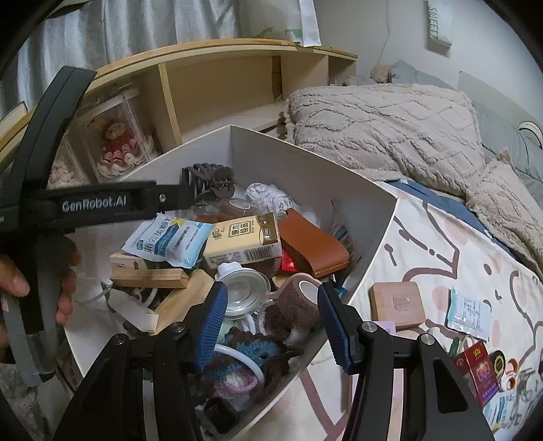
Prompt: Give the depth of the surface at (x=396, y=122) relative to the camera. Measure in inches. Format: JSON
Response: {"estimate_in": 16.0}

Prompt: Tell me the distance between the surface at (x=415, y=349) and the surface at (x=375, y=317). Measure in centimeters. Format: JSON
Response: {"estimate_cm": 18.1}

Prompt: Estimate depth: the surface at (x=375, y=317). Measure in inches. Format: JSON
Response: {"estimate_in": 8.5}

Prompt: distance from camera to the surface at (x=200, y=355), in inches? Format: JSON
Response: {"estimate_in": 2.6}

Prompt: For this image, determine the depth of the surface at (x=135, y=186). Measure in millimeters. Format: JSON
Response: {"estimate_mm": 88}

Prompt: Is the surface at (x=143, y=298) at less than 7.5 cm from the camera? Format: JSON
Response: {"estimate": false}

